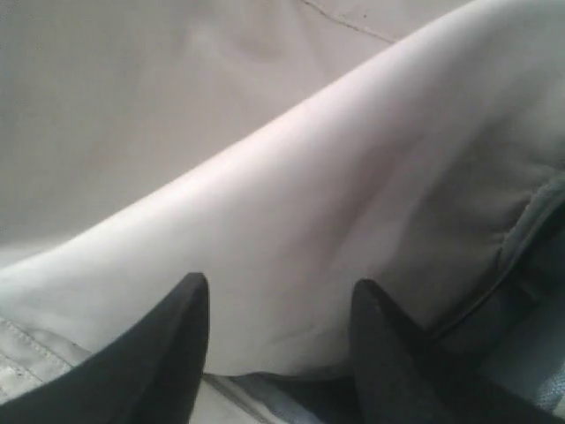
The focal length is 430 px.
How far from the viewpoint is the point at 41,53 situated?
235 mm

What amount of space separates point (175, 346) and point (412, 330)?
0.048m

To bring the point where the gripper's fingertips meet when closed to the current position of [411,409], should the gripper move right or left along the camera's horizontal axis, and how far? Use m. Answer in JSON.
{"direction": "right", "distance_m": 0.022}

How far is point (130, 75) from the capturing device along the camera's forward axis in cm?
24.1

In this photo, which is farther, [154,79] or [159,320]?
[154,79]

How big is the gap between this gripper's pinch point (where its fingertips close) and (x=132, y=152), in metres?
0.153

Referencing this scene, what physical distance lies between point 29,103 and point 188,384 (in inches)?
7.91

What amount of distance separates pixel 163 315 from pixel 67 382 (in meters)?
0.025

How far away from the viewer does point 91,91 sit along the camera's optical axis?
0.240 meters

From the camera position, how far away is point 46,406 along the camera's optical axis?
0.196 ft

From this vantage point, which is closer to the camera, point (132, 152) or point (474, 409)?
point (474, 409)

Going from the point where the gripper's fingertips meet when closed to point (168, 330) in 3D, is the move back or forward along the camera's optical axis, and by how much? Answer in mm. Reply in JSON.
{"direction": "back", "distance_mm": 34}

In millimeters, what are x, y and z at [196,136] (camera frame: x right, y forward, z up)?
(-46, 237, 31)

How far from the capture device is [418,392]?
7.0cm

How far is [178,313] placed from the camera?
0.093m

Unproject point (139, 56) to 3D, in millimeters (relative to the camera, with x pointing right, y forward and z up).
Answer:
(-78, 241, 75)

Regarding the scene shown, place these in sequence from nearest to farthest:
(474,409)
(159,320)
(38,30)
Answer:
(474,409) < (159,320) < (38,30)

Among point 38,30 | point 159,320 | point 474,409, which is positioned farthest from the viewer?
point 38,30

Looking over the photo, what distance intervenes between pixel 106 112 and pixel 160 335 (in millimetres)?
187

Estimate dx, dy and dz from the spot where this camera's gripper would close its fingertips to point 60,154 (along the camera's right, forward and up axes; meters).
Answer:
(-0.119, 0.118, 0.053)

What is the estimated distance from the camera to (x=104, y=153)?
23.8 cm

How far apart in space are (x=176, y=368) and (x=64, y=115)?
0.196 metres

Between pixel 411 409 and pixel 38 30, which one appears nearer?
pixel 411 409

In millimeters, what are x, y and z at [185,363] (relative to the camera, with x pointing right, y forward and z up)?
(-21, 95, -37)

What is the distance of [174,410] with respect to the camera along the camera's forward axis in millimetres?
87

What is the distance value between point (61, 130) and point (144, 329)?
0.619 feet

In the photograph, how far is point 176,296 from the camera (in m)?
0.100
